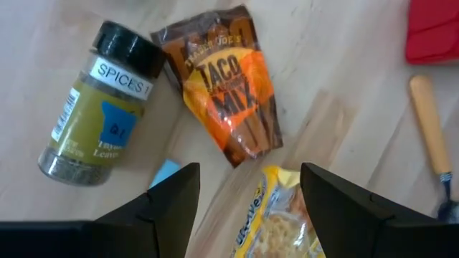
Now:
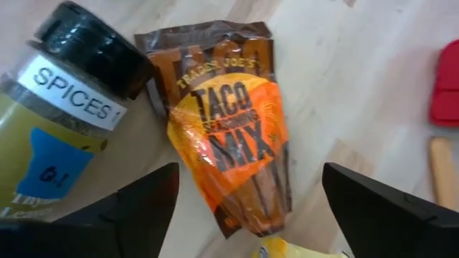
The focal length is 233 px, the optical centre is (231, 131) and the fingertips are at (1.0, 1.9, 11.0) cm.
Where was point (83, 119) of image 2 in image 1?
[128, 93]
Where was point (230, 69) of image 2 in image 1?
[222, 46]
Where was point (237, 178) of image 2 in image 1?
[233, 121]
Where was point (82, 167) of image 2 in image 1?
[132, 125]
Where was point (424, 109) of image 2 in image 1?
[401, 52]
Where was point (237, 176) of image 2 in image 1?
[233, 120]
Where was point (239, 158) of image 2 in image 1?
[234, 109]
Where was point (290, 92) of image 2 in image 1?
[273, 56]
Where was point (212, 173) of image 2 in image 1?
[217, 122]
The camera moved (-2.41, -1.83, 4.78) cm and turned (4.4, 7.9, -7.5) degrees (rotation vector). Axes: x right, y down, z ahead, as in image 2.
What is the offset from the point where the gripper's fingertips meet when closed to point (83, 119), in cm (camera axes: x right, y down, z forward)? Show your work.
Match in image 1: (128, 93)
Lens distortion: small
With the camera's turn undone = (128, 93) rotated by (-4.4, -7.9, 7.5) degrees = (94, 93)
Disparity in y = 93 − 119 = -26 px
Pixels from centre = 93 − 131 = -38 px
Depth = (focal length × move down − pixels from centre × move ahead) ÷ disparity = (233 × (-1.83) − (-38) × 4.78) ÷ (-26) = (-426.39 − (-181.64)) ÷ (-26) = -244.75 ÷ (-26) = 9.4 cm
Right of the camera = (x − centre x) × depth ÷ focal length = (83 − 231) × 9.4 ÷ 233 = -6.0 cm
Down from the camera = (y − centre y) × depth ÷ focal length = (119 − 131) × 9.4 ÷ 233 = -0.5 cm
From the fingertips = (right, down, depth) − fingertips = (-6.0, -0.5, 9.4) − (1.0, 1.9, 11.0) = (-7.0, -2.4, -1.6) cm
Between the fingers? no
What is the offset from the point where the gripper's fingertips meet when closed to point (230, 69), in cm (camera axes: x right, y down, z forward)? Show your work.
Match in image 1: (222, 46)
Lens distortion: small
With the camera's turn undone = (222, 46) rotated by (-4.4, -7.9, 7.5) degrees = (200, 62)
Disparity in x = 200 − 230 = -30 px
Pixels from centre = 200 − 231 = -31 px
Depth = (focal length × move right − pixels from centre × move ahead) ÷ disparity = (233 × (-2.41) − (-31) × 4.78) ÷ (-30) = (-561.53 − (-148.18)) ÷ (-30) = -413.35 ÷ (-30) = 13.8 cm
Right of the camera = (x − centre x) × depth ÷ focal length = (230 − 231) × 13.8 ÷ 233 = -0.1 cm
Down from the camera = (y − centre y) × depth ÷ focal length = (69 − 131) × 13.8 ÷ 233 = -3.7 cm
From the fingertips = (right, down, depth) − fingertips = (-0.1, -3.7, 13.8) − (1.0, 1.9, 11.0) = (-1.1, -5.6, 2.8) cm
Between the fingers? no
